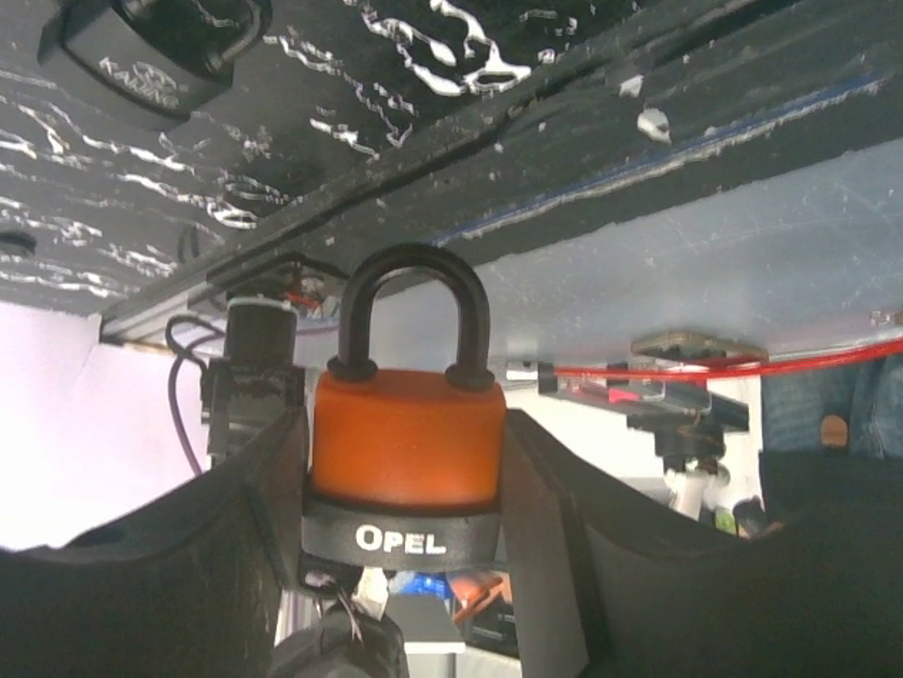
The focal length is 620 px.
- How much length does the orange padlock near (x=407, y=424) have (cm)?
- 7.2 cm
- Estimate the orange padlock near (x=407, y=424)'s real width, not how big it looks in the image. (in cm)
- 4.2 cm
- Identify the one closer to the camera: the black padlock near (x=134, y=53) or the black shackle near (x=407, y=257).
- the black shackle
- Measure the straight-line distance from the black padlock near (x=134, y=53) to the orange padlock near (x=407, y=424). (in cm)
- 18.3 cm
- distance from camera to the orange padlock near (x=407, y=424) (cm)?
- 13.3 cm
